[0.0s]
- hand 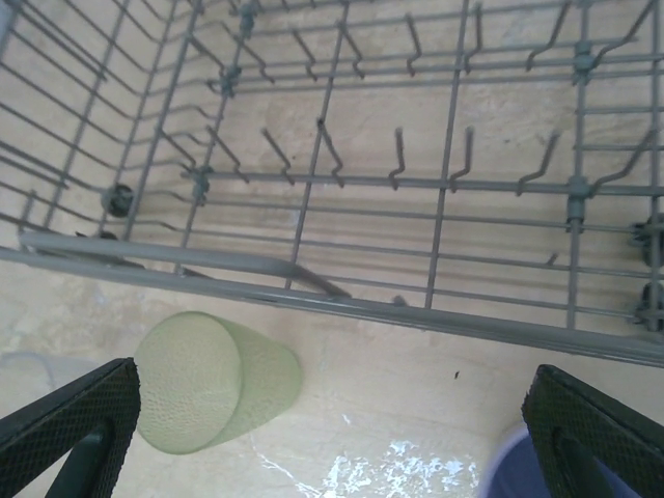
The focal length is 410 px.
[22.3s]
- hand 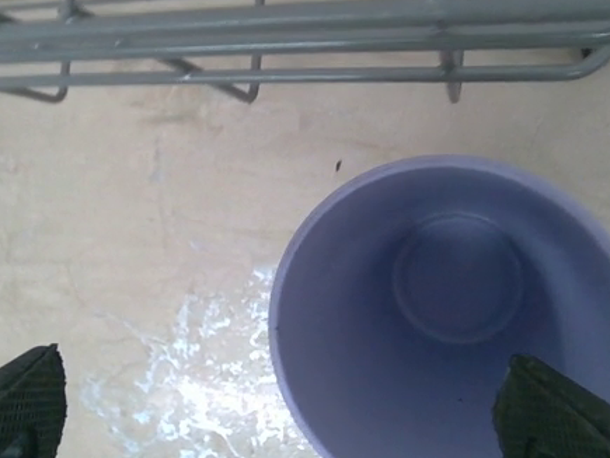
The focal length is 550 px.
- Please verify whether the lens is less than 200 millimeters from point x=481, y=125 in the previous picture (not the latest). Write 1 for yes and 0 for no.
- 0
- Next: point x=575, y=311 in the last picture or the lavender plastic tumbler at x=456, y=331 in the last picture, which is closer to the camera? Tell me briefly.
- The nearer one is point x=575, y=311 in the last picture.
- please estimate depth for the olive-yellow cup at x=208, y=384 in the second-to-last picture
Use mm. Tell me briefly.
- 226 millimeters.
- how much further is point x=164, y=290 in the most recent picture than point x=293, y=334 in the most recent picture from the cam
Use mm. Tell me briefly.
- About 147 millimeters further away.
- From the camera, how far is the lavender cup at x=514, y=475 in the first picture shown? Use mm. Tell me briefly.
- Its depth is about 266 millimeters.
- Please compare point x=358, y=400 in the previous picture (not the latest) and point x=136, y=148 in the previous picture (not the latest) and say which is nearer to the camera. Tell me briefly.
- Point x=358, y=400 in the previous picture (not the latest) is nearer the lens.
